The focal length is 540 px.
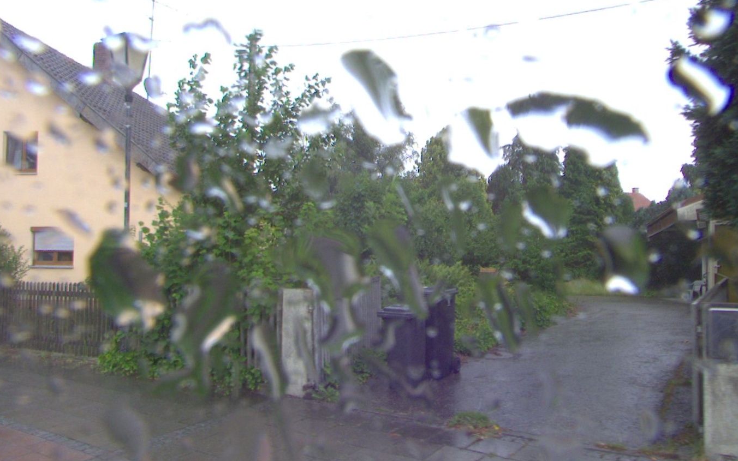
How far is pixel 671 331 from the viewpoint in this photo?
899cm

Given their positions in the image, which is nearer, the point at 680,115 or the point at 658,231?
the point at 680,115

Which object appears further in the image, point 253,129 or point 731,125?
point 253,129

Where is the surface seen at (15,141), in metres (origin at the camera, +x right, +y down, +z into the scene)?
(-10.31, -2.49, 16.60)

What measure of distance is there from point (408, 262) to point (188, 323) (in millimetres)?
5478

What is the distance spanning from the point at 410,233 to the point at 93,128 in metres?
9.70

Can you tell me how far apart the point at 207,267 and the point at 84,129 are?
1134cm

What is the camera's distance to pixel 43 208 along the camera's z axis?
1600cm

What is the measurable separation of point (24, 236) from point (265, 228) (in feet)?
40.1

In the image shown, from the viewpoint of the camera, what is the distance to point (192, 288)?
666 centimetres

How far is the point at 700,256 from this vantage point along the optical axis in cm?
2467

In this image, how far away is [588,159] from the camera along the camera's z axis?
38.5m

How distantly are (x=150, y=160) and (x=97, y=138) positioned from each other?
7.35 feet

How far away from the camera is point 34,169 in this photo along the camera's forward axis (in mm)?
16296

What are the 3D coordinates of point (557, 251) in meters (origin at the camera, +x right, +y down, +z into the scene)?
(6.11, 0.66, 17.00)

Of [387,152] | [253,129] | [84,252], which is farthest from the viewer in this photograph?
[387,152]

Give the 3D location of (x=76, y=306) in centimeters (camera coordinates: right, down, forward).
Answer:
(-419, 107, 799)

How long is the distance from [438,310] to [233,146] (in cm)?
297

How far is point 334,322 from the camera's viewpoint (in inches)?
239

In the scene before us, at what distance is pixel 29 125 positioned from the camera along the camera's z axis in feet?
53.4

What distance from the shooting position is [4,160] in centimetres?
1638

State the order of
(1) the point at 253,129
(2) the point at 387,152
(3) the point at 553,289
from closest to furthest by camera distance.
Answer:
(1) the point at 253,129 → (3) the point at 553,289 → (2) the point at 387,152

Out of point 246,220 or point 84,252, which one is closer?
point 246,220
